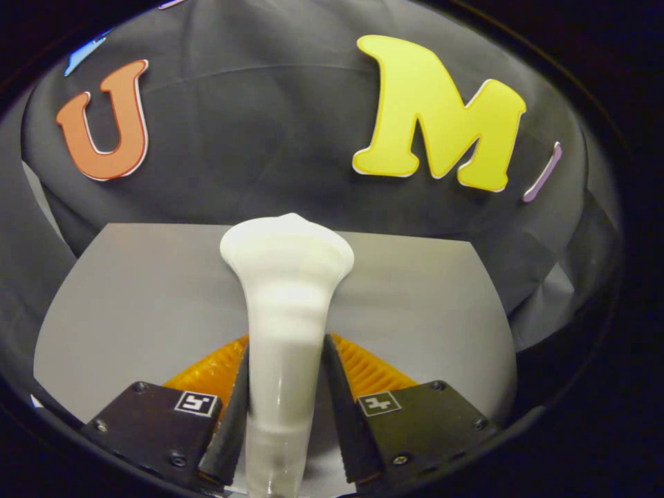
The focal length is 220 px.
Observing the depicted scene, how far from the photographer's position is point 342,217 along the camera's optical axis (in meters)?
0.420

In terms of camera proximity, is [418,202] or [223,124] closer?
[223,124]

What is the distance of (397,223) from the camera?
1.444 ft

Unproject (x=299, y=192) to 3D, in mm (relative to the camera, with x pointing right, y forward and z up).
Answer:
(-54, 372, 112)

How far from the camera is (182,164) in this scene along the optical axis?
0.289m

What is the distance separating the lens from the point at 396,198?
39.6 centimetres

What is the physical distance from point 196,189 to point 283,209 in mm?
170

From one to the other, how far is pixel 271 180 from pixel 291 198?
5.2cm

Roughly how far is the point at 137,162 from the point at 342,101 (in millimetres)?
377

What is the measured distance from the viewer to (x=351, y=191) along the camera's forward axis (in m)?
0.379

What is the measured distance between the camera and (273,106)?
24.9 cm

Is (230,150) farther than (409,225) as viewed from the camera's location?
No

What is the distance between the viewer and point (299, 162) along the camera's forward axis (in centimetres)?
33.0

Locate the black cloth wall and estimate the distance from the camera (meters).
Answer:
[260, 138], 0.287 meters

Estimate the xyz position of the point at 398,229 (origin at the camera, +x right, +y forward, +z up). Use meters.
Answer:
(0.141, 0.451, 0.045)

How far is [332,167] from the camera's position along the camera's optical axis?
0.341 metres

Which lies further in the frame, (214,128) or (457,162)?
(457,162)

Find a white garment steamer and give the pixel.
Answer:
(286, 304)

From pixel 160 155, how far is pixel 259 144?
182 millimetres
